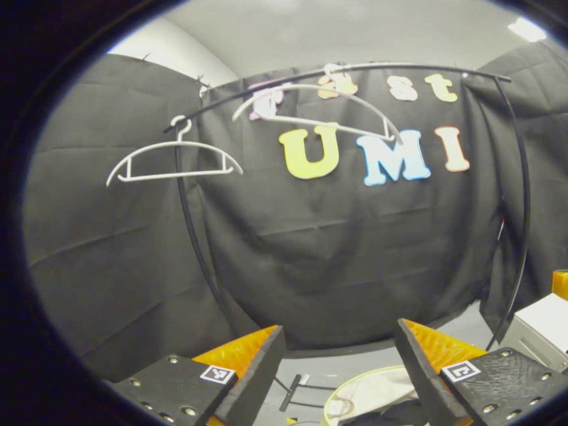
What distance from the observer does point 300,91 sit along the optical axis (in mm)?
1092

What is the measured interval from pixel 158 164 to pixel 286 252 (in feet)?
2.79

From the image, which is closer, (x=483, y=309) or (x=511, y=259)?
(x=511, y=259)

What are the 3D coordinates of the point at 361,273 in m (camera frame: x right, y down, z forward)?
(0.367, 0.336, 0.945)

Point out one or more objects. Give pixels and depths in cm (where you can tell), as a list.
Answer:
- white box (549, 329)
- black rail (350, 68): 35.5 cm

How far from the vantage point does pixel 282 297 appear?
1.06m

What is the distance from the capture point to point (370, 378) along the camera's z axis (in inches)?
11.19

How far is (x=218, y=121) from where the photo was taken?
3.987 feet

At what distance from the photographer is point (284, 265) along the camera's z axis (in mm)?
1039

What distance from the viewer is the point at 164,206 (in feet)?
3.10

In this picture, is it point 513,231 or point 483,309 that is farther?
point 483,309

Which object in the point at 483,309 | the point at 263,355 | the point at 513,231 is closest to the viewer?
the point at 263,355

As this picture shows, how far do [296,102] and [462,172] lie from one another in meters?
1.03

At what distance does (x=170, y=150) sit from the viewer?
1.04 meters

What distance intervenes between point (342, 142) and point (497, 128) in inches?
36.19

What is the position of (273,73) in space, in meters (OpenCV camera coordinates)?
(-0.144, -1.064, 1.150)

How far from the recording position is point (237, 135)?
1.17 m

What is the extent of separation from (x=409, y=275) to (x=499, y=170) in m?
0.86
